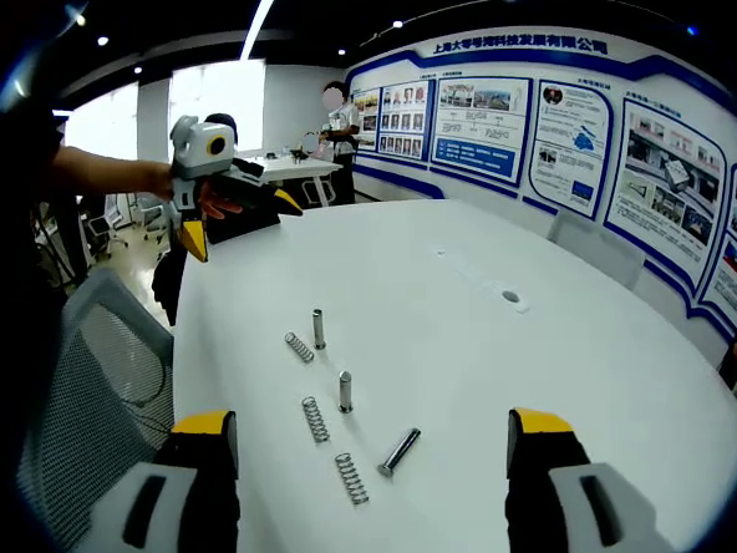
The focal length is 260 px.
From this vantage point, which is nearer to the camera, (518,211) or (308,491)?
(308,491)

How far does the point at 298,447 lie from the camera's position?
0.703 ft

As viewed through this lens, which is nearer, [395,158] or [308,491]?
[308,491]

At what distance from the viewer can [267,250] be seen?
1.964 ft

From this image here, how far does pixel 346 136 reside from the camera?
8.282 feet

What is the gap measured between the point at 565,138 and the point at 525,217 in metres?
0.830

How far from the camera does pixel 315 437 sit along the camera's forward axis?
22.4 cm

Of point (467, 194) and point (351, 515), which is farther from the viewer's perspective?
point (467, 194)

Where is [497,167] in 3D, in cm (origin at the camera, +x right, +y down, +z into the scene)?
(120.7, -104.7, 212.1)

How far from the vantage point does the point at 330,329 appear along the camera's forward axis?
1.234 feet

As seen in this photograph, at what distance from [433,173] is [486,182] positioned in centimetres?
77.2

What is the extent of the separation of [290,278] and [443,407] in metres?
0.362

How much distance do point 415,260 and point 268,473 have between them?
0.506 metres

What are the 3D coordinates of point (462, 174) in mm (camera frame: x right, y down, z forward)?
(992, -1092, 2529)

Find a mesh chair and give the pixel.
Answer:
[106, 355]

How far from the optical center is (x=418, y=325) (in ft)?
1.293

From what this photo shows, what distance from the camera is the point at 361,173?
4339 millimetres

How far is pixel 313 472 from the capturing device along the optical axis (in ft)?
0.631
